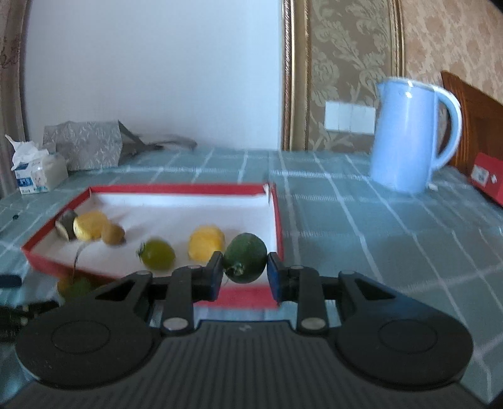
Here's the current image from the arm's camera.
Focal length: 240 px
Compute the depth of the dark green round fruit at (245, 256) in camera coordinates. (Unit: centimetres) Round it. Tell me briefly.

About 13 cm.

